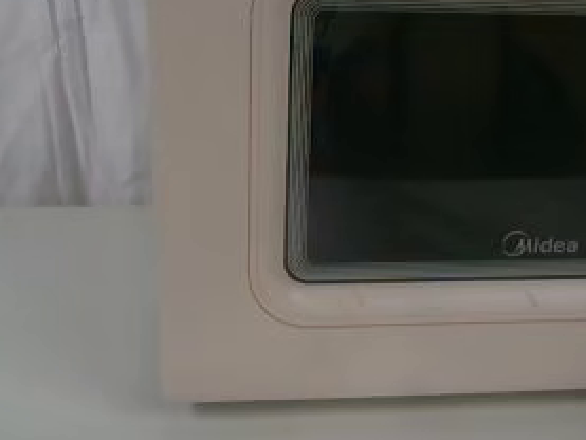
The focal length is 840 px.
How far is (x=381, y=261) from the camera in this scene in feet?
1.207

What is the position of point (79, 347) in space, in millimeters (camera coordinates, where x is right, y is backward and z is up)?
(-116, -458, -69)

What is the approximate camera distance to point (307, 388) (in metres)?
0.384

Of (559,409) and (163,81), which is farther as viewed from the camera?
(559,409)

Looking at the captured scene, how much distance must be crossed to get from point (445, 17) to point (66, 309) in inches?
11.39

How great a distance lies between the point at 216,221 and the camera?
0.344 metres

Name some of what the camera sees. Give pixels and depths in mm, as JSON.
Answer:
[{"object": "microwave door", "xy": [559, 121], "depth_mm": 350}]

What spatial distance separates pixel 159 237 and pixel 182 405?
10.7cm

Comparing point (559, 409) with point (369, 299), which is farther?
point (559, 409)

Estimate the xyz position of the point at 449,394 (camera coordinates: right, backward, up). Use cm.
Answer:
(7.8, -41.5, -8.6)

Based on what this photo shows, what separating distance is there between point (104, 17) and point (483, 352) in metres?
0.416

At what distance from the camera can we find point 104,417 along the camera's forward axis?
15.89 inches

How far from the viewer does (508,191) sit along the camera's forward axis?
0.361 meters

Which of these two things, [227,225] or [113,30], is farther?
[113,30]

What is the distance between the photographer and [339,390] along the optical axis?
0.387 meters

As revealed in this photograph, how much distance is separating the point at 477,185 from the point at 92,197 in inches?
16.74

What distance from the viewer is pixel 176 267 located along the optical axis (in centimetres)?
35.0

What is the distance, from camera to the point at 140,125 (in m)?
0.686
